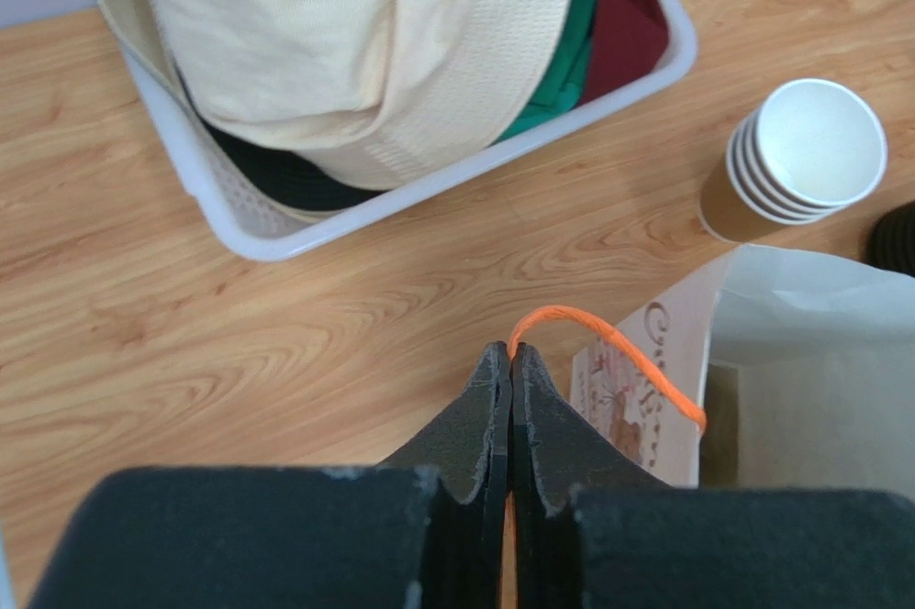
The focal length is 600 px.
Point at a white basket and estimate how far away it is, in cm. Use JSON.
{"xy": [268, 236], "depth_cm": 38.2}
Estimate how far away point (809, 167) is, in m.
0.383
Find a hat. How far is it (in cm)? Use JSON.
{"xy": [362, 55], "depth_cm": 31.8}
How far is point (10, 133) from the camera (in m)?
0.459
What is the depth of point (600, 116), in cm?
39.9
